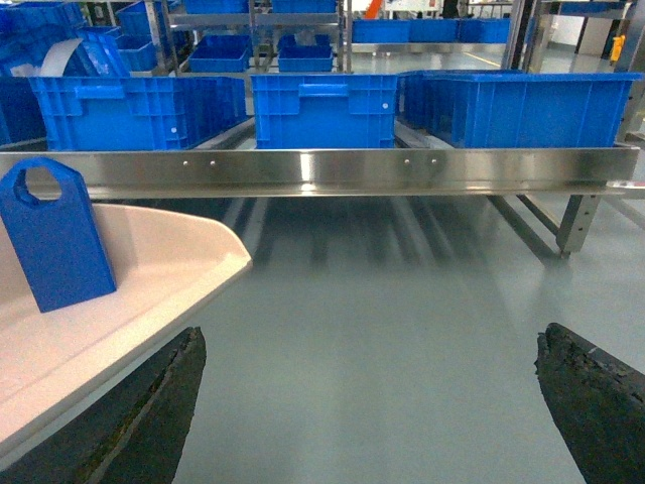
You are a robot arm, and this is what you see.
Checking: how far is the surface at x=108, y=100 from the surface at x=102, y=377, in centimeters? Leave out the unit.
89.7
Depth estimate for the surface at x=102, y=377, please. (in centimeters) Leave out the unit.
19.8
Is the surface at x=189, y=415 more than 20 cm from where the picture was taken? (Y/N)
N
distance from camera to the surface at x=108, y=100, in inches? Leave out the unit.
35.5
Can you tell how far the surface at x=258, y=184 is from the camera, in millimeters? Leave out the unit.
881
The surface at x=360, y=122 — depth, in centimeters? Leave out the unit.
89.2
